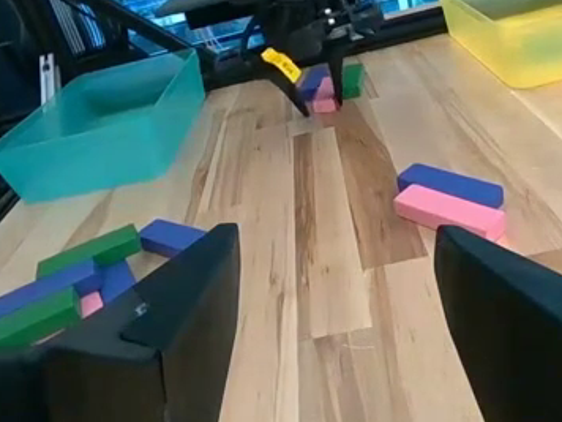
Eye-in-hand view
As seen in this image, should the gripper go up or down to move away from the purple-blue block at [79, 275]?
up
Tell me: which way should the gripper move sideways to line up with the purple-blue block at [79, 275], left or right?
left
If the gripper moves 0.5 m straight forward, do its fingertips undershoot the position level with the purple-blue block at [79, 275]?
nope
